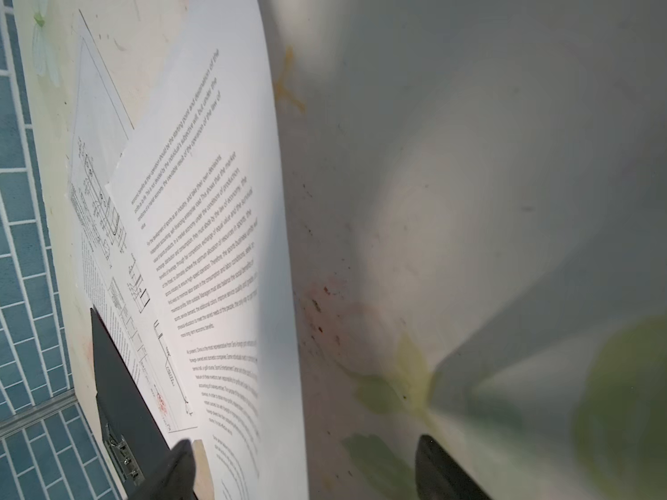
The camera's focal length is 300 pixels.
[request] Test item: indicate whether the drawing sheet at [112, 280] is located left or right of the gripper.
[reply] Left for the drawing sheet at [112, 280].
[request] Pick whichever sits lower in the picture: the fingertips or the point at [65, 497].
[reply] The point at [65, 497] is lower in the picture.
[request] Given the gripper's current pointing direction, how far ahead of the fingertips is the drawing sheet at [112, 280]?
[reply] Roughly 22.8 centimeters.
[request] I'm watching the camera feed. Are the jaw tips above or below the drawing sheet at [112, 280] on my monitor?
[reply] The jaw tips appear below the drawing sheet at [112, 280] in the image.
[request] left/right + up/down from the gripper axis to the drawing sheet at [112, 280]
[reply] It's 19.8 centimeters to the left and 5.8 centimeters down.
